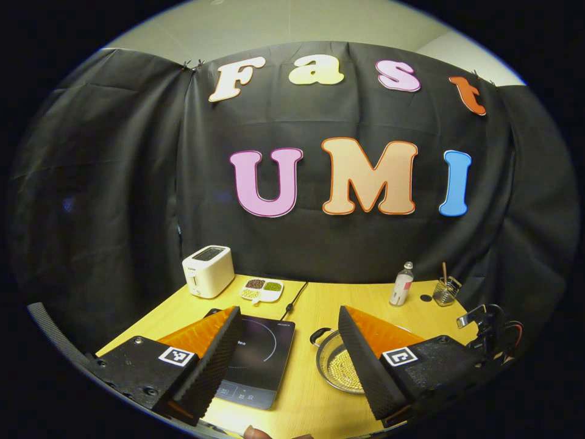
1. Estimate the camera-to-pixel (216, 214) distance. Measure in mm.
roughly 834mm
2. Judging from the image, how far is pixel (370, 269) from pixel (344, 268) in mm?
roughly 110mm
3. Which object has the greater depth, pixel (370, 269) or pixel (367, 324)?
pixel (370, 269)
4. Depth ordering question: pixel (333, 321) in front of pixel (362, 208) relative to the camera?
yes
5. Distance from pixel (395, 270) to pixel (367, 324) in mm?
roughly 720mm
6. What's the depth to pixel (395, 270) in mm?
roughly 702mm
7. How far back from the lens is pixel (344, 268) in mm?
roughly 749mm
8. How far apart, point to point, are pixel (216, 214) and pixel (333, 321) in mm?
roughly 684mm
